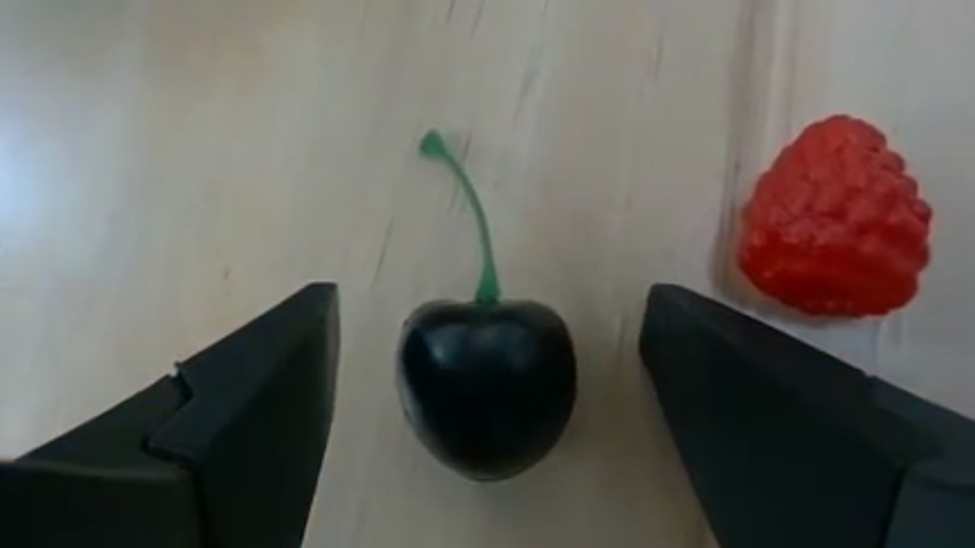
1. Which of the dark cherry at (486, 385) or the red raspberry could be slid right, as the camera sees it, without getting any closer to the other?
A. the dark cherry
B. the red raspberry
B.
2. Is the red raspberry lost if only the left half of the frame is kept?
A. no
B. yes
B.
3. Moving your eyes upward from the bottom of the picture, which do you hit first: the red raspberry or the dark cherry at (486, 385)?
A. the dark cherry
B. the red raspberry
A.
4. In standard image coordinates, where y grows downward, which of the red raspberry or the dark cherry at (486, 385) has the larger y value?
A. the red raspberry
B. the dark cherry
B.
